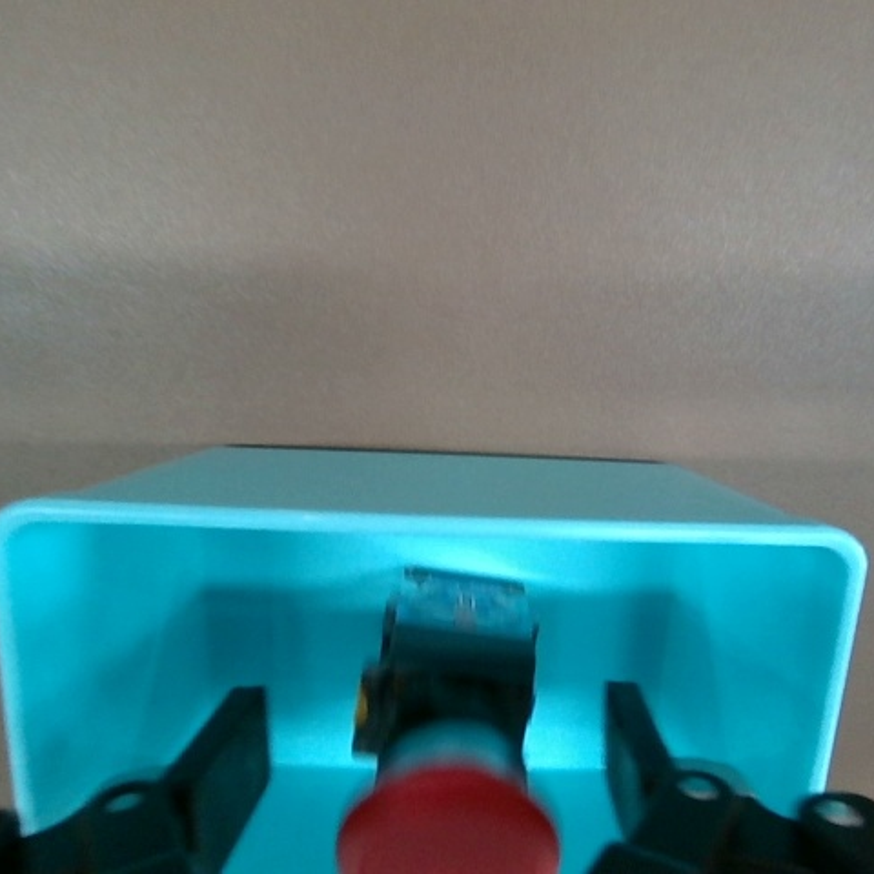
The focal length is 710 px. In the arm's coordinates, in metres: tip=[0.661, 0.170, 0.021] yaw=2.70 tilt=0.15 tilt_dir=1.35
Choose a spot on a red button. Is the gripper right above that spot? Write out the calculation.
Red button: pixel (447, 833)
Spot straight below the gripper: (441, 645)
Offset right in the image ≈ 0.003 m
Offset up in the image ≈ 0.020 m (measured parallel to the ground, though from here the point appears below the landing spot)
Image right, in the arm's axes = (cos(yaw), sin(yaw)) = (cos(2.70), sin(2.70)) = (-0.904, 0.427)
Image up, in the arm's axes = (-sin(yaw), cos(yaw)) = (-0.427, -0.904)
Move = offset right × image right + offset up × image up = 0.003 × (-0.904, 0.427) + 0.020 × (-0.427, -0.904) = (-0.011, -0.017) m
Goal = tip + move = (0.661, 0.170) + (-0.011, -0.017) = (0.650, 0.153) m
Distance to move = √((-0.011)² + (-0.017)²) = 0.02025 m
Lined up (within 0.02 m)? 0.02025 ≥ 0.02, so no
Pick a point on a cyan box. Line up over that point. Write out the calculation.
Cyan box: pixel (75, 619)
Spot straight below the gripper: (441, 645)
Offset right in the image ≈ -0.066 m
Offset up in the image ≈ 0.037 m
Image right, in the arm's axes = (cos(yaw), sin(yaw)) = (cos(2.70), sin(2.70)) = (-0.904, 0.427)
Image up, in the arm's axes = (-sin(yaw), cos(yaw)) = (-0.427, -0.904)
Move = offset right × image right + offset up × image up = -0.066 × (-0.904, 0.427) + 0.037 × (-0.427, -0.904) = (0.044, -0.062) m
Goal = tip + move = (0.661, 0.170) + (0.044, -0.062) = (0.705, 0.108) m
Distance to move = √(0.044² + (-0.062)²) = 0.076 m
Lined up before the move (within 0.02 m)? 0.076 ≥ 0.02, so no
